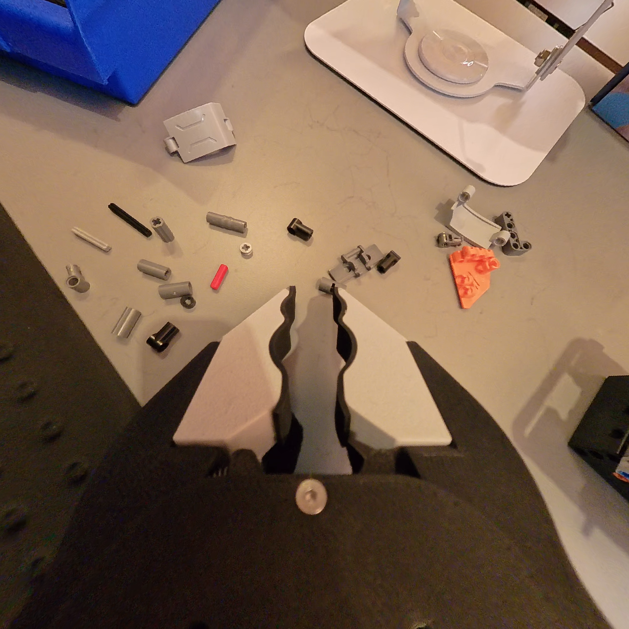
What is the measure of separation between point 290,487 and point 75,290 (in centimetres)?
16.6

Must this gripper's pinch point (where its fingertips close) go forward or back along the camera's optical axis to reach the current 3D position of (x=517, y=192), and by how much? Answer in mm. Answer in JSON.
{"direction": "forward", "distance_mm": 53}

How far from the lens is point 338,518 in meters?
0.05

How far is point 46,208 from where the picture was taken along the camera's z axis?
6.35 inches

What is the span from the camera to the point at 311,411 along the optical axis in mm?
145

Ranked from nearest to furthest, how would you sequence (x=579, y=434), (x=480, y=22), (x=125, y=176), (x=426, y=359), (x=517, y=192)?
(x=426, y=359)
(x=579, y=434)
(x=125, y=176)
(x=517, y=192)
(x=480, y=22)

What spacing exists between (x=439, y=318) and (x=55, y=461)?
0.20 metres

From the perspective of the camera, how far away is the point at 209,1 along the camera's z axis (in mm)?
216

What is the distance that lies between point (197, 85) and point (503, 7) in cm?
32.7

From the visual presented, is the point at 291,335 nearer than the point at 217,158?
Yes

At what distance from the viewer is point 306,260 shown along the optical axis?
0.17 meters

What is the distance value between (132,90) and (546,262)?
0.31 m

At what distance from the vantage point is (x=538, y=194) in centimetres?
20.7

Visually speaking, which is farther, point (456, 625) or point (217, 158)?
point (217, 158)

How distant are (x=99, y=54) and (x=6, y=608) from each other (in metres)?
0.26

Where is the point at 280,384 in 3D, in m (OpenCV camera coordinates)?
(-0.010, 0.020, 0.077)

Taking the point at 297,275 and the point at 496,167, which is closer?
the point at 297,275

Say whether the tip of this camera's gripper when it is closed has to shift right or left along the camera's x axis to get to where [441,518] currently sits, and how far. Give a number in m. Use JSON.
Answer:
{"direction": "right", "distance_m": 0.022}

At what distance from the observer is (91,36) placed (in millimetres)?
143

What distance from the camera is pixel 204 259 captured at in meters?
0.16

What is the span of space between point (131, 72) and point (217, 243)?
0.13 meters

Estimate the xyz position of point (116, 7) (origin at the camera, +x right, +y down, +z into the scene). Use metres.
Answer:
(-0.111, -0.173, 0.149)

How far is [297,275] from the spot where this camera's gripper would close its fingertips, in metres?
0.02

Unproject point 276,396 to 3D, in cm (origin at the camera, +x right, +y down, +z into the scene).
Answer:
(-1.0, 2.3, 7.4)

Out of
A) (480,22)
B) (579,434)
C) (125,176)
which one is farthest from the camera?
(480,22)

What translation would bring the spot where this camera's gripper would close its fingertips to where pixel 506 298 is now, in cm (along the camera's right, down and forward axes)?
(12.8, 0.4, 2.5)

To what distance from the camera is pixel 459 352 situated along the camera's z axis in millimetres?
163
